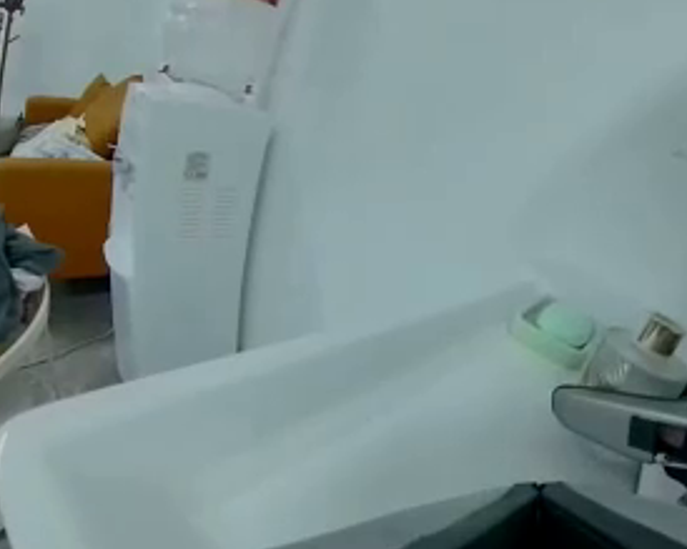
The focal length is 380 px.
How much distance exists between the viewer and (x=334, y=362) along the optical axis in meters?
0.229

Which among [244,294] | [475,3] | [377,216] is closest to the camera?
[475,3]

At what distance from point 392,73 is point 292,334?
63.1 cm

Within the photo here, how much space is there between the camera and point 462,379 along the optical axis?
10.05 inches

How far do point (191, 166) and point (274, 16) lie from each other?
0.380 meters

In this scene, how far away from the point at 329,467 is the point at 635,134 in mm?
478

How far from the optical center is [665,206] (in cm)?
32.9

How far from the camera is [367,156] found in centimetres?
73.1

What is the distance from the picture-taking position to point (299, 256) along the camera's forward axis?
92.6cm

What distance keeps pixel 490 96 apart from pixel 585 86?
0.150 m

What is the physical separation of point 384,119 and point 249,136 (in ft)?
1.236

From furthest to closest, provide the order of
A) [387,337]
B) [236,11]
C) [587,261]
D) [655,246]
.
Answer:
[236,11], [587,261], [655,246], [387,337]

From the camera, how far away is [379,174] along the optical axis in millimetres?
708

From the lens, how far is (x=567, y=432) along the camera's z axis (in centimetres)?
21.5

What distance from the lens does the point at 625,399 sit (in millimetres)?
165

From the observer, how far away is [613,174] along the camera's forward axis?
38.0 centimetres

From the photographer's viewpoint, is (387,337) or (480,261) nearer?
(387,337)

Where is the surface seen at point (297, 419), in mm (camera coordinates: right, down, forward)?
(-27, 72, 198)

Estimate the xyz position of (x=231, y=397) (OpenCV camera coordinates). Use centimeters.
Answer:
(-5.6, 5.7, 19.1)

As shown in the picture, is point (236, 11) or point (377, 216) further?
point (236, 11)

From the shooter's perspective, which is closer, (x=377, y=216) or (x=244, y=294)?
(x=377, y=216)

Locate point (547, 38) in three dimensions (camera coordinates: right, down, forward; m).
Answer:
(0.253, -0.348, 0.441)

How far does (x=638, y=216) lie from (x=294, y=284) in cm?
75.7
